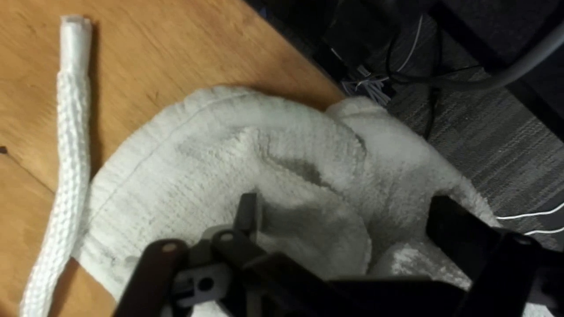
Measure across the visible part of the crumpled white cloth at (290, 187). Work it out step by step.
True size ≈ 19.3 cm
Edges: (90, 194), (471, 182)
Apparent size = sqrt((471 - 90)^2 + (194 - 182)^2) = 381 px
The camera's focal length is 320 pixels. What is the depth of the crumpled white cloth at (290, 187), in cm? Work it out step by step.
Depth = focal length * true size / apparent size = 320 * 19.3 / 381 = 16.2 cm
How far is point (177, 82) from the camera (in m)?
0.161
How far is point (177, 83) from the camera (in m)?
0.161
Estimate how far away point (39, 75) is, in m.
0.165
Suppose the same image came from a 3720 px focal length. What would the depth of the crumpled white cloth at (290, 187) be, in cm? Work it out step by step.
Depth = focal length * true size / apparent size = 3720 * 19.3 / 381 = 188.4 cm
